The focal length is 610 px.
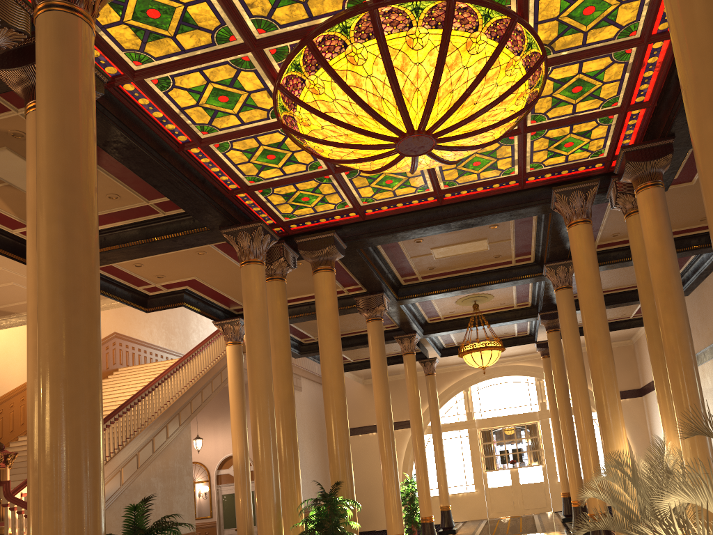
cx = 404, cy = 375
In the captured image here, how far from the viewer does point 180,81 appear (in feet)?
19.8

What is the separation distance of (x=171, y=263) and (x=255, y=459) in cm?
441

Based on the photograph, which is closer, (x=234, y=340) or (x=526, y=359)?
(x=234, y=340)

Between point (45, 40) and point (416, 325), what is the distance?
1231 centimetres

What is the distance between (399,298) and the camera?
13477mm

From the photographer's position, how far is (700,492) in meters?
3.40

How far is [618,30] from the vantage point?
20.0ft

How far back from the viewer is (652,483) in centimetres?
752

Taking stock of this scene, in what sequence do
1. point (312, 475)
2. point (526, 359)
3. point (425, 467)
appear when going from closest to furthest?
point (425, 467) < point (312, 475) < point (526, 359)

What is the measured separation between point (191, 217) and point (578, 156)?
5629mm

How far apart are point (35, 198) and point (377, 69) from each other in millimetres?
3161

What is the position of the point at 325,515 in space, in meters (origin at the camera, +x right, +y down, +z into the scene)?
(-1.05, 1.92, 8.30)

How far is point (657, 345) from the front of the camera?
27.4ft

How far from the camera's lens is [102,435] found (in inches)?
146

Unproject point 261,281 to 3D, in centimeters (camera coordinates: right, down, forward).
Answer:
(-209, -136, 880)

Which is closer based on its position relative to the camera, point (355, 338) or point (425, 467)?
point (425, 467)

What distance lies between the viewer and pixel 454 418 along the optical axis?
81.9ft

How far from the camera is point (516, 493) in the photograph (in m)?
24.1

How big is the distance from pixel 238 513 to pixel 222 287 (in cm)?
472

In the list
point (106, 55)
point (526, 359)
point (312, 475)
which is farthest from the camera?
point (526, 359)

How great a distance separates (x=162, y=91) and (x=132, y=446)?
835 cm

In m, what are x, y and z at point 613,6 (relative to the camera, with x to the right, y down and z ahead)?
(1.94, -3.50, 5.74)

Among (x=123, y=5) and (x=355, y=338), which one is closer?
(x=123, y=5)
